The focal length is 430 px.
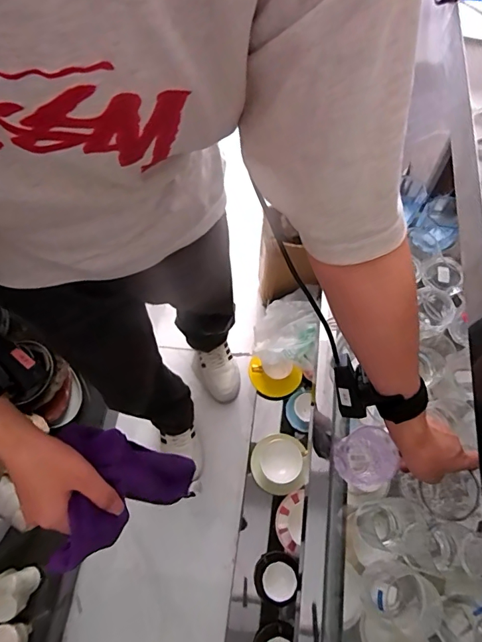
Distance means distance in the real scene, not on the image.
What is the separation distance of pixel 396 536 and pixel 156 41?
603mm

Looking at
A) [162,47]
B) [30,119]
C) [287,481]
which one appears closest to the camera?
[162,47]

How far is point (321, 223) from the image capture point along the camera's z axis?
30.1 cm

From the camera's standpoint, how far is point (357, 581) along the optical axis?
56.4cm

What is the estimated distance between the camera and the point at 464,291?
0.655m

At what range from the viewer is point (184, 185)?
49.7cm

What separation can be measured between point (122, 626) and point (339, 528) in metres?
0.749

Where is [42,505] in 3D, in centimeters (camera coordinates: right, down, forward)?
(-17.8, 16.5, 38.1)

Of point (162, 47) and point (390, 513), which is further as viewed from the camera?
point (390, 513)

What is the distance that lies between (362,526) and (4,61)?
62.1 centimetres

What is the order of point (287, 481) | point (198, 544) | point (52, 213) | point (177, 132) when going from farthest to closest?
point (198, 544) > point (287, 481) > point (52, 213) > point (177, 132)

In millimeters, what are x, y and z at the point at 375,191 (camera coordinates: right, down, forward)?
(90, -87, 285)

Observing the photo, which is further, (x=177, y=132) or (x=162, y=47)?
(x=177, y=132)

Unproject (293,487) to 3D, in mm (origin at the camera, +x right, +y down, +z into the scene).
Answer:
(129, 408, 1042)

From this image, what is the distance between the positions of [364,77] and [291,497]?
987 mm

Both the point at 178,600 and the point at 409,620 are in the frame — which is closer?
the point at 409,620

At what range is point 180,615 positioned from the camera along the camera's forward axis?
107.1cm

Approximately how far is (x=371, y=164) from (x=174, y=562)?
3.911 feet

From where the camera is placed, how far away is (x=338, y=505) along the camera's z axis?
0.614 m

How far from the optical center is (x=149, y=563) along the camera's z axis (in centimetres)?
112.8

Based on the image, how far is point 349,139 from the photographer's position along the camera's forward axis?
248mm

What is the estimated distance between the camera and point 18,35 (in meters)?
0.187

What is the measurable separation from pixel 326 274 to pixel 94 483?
29.0 centimetres
